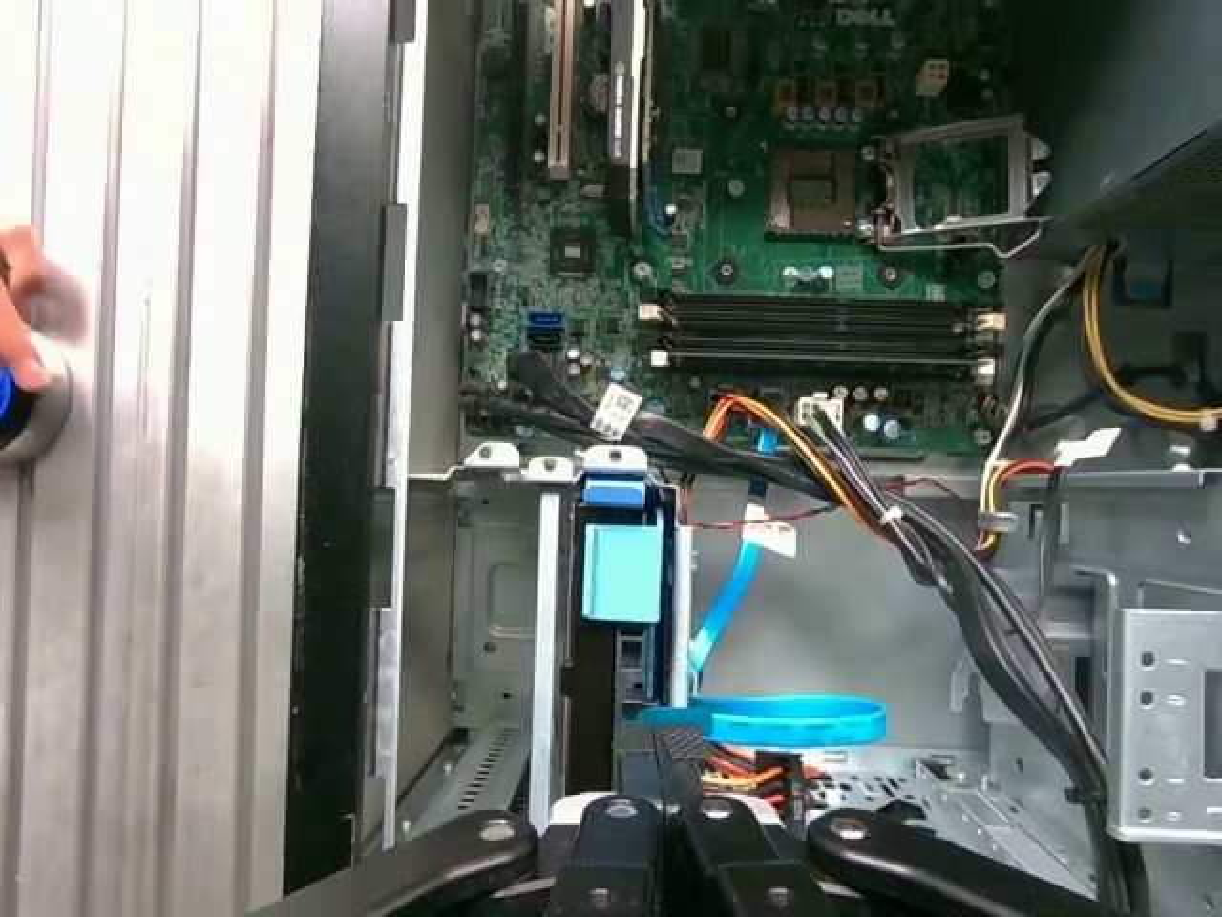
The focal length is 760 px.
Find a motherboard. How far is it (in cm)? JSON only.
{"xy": [766, 199], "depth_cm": 34.8}
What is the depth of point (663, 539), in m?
0.216
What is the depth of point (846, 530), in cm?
36.2
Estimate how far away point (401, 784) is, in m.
0.268
